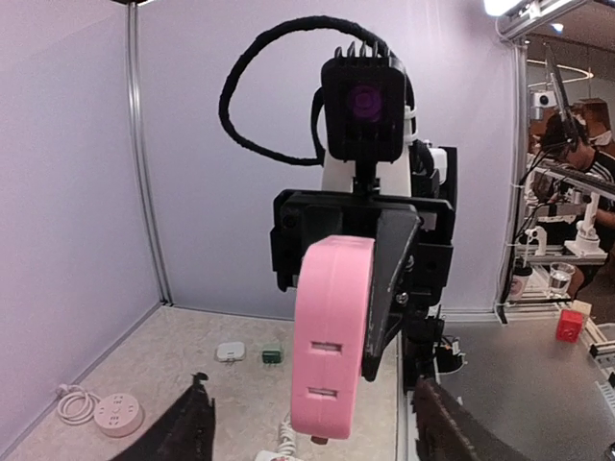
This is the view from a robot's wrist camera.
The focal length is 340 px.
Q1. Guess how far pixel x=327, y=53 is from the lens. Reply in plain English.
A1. 727 millimeters or so.

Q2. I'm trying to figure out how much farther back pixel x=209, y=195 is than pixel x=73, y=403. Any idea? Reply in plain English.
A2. by 363 millimeters

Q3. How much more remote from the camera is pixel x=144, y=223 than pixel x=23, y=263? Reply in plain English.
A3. 433 millimeters more distance.

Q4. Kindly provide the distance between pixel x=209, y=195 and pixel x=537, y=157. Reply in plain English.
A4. 863 millimeters or so.

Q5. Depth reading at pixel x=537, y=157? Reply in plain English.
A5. That's 679 millimeters.

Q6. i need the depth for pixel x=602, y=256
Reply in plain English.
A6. Maybe 1001 millimeters.

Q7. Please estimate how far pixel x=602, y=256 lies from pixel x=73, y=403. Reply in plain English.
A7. roughly 1776 millimeters

